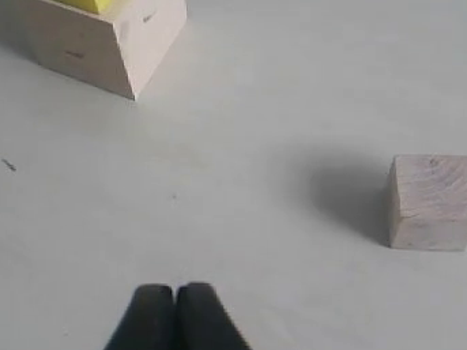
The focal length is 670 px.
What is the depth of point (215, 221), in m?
0.408
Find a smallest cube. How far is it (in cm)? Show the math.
Location: (433, 202)
Endpoints: (434, 155), (434, 249)
Apparent size = 249 - 155 = 94 px
Physical size ≈ 5.2 cm
Depth = focal length × physical size / apparent size = 670 × 5.2 / 94 = 37.1 cm
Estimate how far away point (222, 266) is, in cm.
39.2
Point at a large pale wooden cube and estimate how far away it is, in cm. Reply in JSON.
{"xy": [112, 51], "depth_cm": 42.3}
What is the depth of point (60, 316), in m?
0.391
